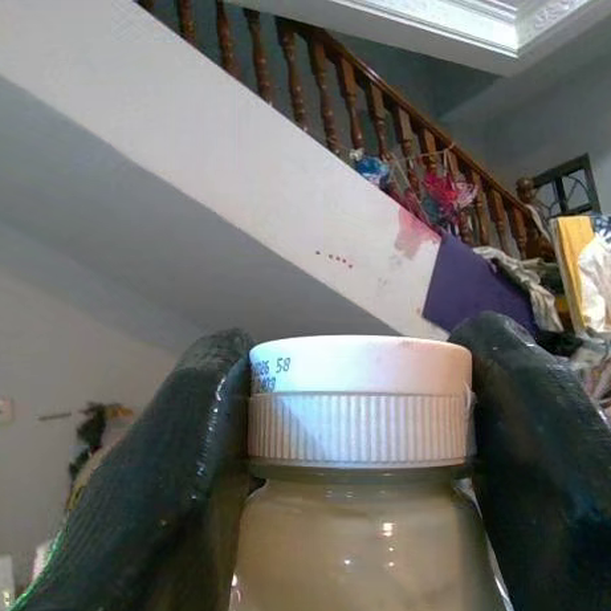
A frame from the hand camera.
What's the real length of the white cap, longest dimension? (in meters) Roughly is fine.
0.03 metres.
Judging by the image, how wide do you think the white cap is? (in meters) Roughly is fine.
0.02 metres.
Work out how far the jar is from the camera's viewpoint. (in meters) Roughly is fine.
0.07 metres.
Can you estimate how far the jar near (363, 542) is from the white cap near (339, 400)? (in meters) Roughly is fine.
0.02 metres.
